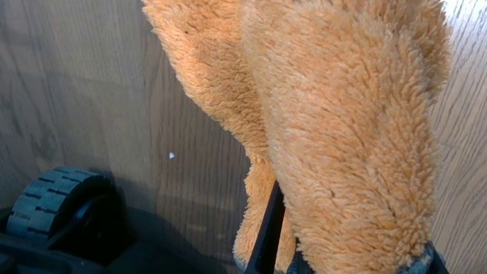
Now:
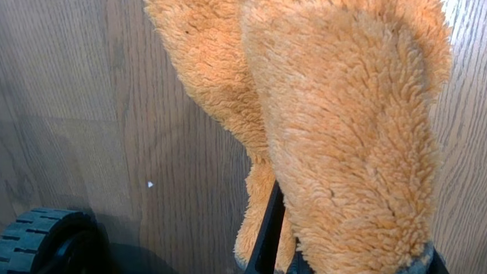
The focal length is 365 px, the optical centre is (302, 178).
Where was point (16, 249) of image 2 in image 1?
[37, 208]
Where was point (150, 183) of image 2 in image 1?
[171, 154]
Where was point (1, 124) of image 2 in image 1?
[30, 78]
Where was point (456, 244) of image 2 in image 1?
[473, 254]
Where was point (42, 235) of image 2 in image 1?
[62, 196]
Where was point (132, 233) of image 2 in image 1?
[149, 201]
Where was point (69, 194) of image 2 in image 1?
[91, 155]
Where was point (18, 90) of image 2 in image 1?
[48, 46]
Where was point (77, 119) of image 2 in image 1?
[104, 82]
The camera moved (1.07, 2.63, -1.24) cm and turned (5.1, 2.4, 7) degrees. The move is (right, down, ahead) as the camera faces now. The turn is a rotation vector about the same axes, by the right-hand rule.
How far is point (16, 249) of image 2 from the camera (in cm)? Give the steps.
Match in image 1: (37, 208)
Lens distortion: small
Corrected for the turn = (37, 208) rotated by (-5.1, -2.4, -7) degrees = (16, 277)
Shift in y = 277 - 249 = 28 px
Pixels from centre = 277 - 178 = 99 px
Depth = (focal length * move down - pixels from centre * move ahead) / shift = (365 * 2.63 - 99 * (-1.24)) / 28 = (959.95 - (-122.76)) / 28 = 1082.71 / 28 = 38.7 cm
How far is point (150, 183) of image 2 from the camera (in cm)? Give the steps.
Match in image 1: (171, 154)
Lens distortion: small
Corrected for the turn = (171, 154) rotated by (-5.1, -2.4, -7) degrees = (153, 204)
Shift in y = 204 - 183 = 21 px
Pixels from centre = 204 - 178 = 26 px
Depth = (focal length * move down - pixels from centre * move ahead) / shift = (365 * 2.63 - 26 * (-1.24)) / 21 = (959.95 - (-32.24)) / 21 = 992.19 / 21 = 47.2 cm
